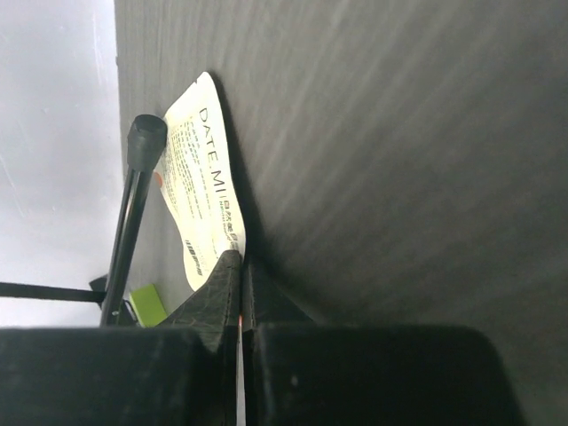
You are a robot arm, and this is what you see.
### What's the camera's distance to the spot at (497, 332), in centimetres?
Around 7.4 centimetres.

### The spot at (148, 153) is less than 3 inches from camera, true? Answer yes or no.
no

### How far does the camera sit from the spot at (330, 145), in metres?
I'd say 0.095 metres.

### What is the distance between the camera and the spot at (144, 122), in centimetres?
Somewhere near 17.3 centimetres.

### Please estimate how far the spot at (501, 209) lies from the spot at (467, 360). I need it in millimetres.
approx 41 millimetres

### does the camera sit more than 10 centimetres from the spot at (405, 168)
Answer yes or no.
no

